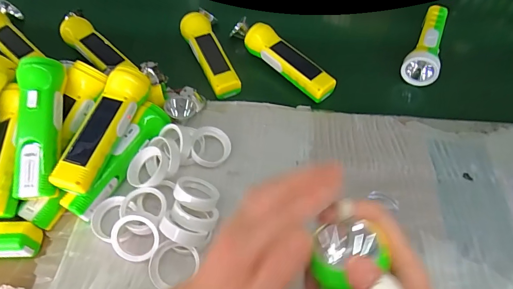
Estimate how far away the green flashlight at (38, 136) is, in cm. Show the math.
Edge pixels: (41, 56), (37, 198)
True size: about 16.2 cm
Size in pixels = sqrt((41 - 37)^2 + (198 - 56)^2) = 142 px
Focal length: about 340 px
Depth = focal length * true size / size in pixels = 340 * 16.2 / 142 = 38.8 cm
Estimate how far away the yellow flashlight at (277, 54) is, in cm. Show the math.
Edge pixels: (238, 21), (329, 96)
True size: about 17.8 cm
Size in pixels = sqrt((329 - 238)^2 + (96 - 21)^2) = 118 px
Depth = focal length * true size / size in pixels = 340 * 17.8 / 118 = 51.3 cm
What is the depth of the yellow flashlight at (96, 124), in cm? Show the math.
Edge pixels: (138, 70), (67, 192)
True size: about 16.4 cm
Size in pixels = sqrt((138 - 67)^2 + (192 - 70)^2) = 141 px
Depth = focal length * true size / size in pixels = 340 * 16.4 / 141 = 39.5 cm
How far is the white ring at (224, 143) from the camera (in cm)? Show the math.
Edge pixels: (211, 126), (211, 167)
True size: about 5.5 cm
Size in pixels = 167 - 126 = 41 px
Depth = focal length * true size / size in pixels = 340 * 5.5 / 41 = 45.6 cm
